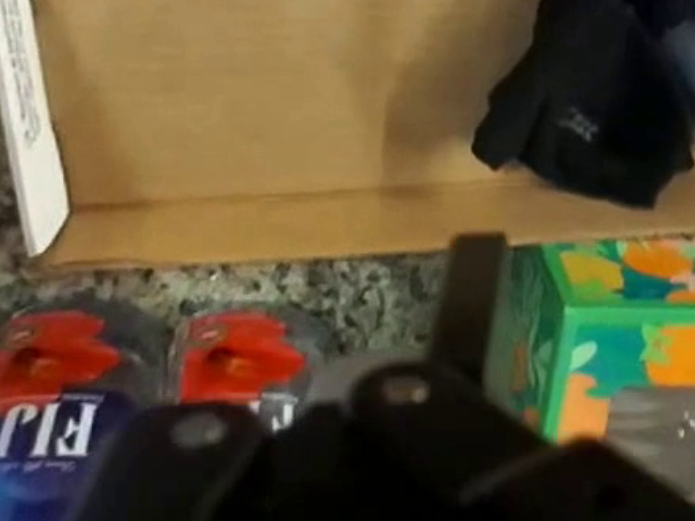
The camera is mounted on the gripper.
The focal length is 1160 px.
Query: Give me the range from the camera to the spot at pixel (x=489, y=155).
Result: 464 mm
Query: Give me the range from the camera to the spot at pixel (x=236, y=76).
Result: 475 mm
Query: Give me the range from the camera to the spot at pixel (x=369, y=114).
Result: 484 mm
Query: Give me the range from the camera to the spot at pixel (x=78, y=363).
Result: 478 mm
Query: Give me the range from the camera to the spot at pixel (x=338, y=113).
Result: 483 mm
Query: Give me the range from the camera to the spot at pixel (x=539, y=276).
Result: 475 mm
